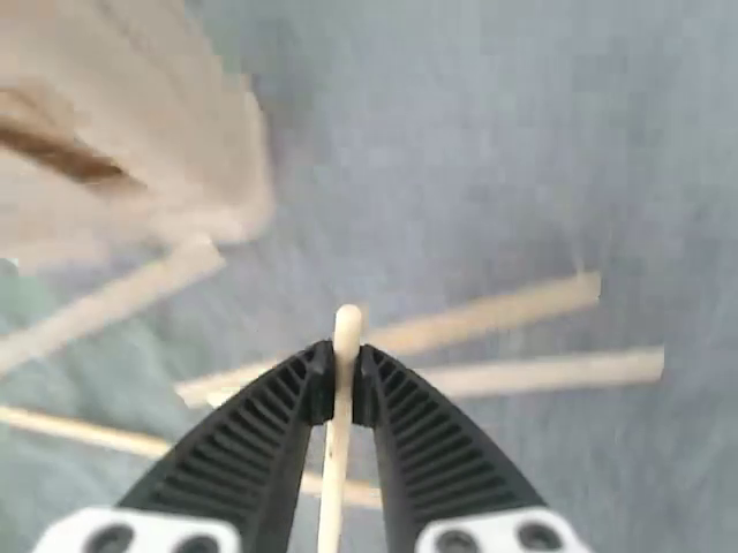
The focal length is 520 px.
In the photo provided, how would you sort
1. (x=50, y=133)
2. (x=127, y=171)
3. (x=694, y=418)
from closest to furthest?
(x=50, y=133) < (x=127, y=171) < (x=694, y=418)

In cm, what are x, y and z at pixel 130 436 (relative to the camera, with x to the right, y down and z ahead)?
(-11.6, 7.3, 24.1)

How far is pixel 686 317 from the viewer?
0.217 meters

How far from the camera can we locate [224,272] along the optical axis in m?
0.247

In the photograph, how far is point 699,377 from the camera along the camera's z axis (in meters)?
0.213

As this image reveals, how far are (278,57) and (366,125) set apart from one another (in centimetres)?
5.7

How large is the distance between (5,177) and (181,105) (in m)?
0.062

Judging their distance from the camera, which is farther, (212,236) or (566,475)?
(212,236)

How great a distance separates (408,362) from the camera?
23.0 centimetres

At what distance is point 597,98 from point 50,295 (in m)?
0.276

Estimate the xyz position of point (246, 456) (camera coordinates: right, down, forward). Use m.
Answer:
(-0.023, 0.031, 0.090)

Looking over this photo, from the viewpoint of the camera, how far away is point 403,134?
0.800ft

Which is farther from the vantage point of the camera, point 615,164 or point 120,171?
point 615,164

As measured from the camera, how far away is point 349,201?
0.244 metres

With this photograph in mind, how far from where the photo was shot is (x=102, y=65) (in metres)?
0.133

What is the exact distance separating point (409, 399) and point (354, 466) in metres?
0.128

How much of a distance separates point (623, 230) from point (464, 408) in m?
0.103

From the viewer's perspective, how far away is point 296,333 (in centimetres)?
23.9

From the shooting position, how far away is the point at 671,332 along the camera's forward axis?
217 millimetres

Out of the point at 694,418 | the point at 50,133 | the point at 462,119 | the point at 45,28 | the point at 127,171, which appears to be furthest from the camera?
the point at 462,119

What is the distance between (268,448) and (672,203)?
8.06 inches

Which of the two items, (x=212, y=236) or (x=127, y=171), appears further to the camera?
(x=212, y=236)

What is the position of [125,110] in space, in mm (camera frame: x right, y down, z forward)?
(-72, -47, 147)
